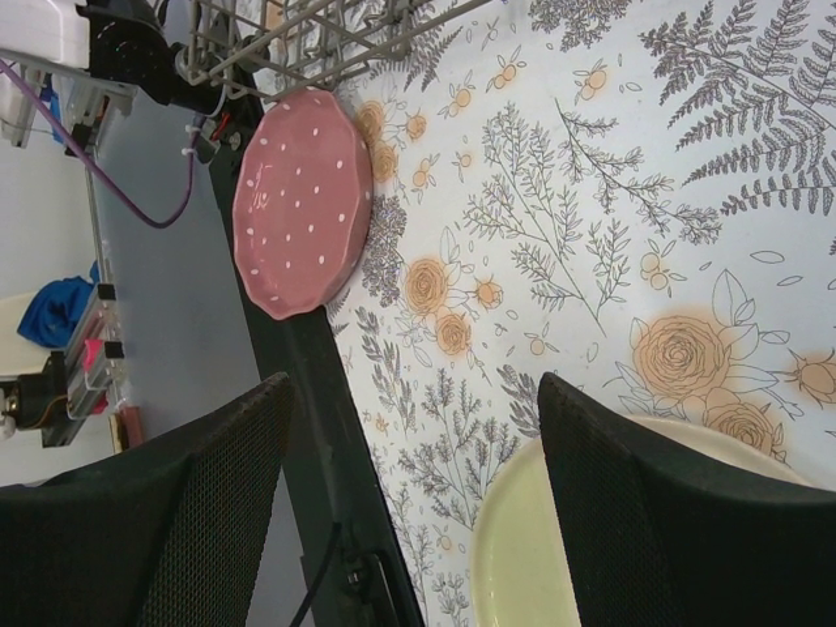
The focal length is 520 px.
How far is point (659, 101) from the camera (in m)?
0.25
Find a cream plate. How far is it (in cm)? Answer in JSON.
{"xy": [520, 584], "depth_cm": 29.2}
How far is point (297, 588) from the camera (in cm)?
45.9
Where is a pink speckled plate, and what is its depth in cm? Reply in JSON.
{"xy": [303, 195], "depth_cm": 44.9}
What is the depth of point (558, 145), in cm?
29.1
